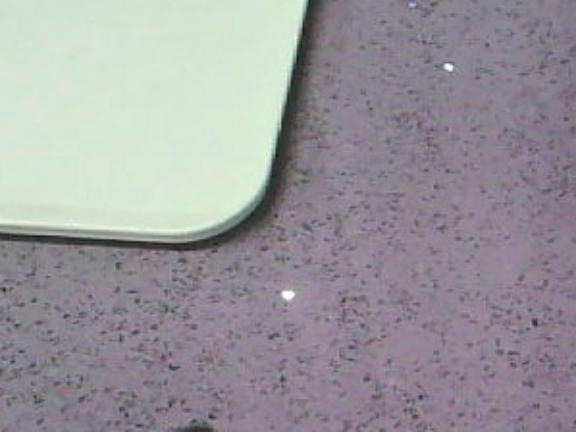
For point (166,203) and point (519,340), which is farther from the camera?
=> point (166,203)
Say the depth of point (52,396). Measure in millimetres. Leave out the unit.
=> 347
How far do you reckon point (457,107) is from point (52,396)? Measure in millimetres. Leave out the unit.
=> 206
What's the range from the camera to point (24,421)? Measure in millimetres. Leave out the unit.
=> 342
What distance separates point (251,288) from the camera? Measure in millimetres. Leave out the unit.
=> 367
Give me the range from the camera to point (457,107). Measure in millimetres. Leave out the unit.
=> 419
